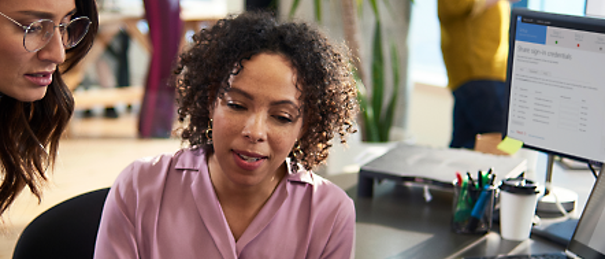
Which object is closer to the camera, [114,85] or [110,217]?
[110,217]

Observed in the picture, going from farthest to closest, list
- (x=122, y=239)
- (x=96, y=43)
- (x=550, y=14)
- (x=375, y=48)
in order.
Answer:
(x=375, y=48) > (x=96, y=43) > (x=550, y=14) > (x=122, y=239)

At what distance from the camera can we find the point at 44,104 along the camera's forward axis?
156 centimetres

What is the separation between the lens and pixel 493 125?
337 centimetres

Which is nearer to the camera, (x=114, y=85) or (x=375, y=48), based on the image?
(x=114, y=85)

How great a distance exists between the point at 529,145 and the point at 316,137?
0.84 metres

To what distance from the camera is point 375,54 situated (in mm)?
4532

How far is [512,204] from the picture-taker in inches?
76.9

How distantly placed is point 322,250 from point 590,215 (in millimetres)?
639

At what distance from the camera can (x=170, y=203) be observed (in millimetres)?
1489

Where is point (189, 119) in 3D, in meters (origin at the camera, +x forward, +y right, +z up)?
(1.62, -0.21, 0.02)

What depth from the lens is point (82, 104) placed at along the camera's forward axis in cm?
375

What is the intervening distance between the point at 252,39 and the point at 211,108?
16 cm

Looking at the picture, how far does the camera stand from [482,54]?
339 centimetres

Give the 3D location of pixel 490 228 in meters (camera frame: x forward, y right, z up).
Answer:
(2.05, 0.43, -0.23)

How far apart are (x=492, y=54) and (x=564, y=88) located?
131cm

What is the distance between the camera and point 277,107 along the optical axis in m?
1.43

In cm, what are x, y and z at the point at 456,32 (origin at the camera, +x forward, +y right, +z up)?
(342, 59, 37)

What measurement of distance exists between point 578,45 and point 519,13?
18 cm

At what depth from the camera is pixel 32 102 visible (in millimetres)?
1521

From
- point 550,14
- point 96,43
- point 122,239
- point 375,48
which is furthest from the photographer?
point 375,48

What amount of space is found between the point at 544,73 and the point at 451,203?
40 cm

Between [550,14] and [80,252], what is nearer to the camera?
[80,252]
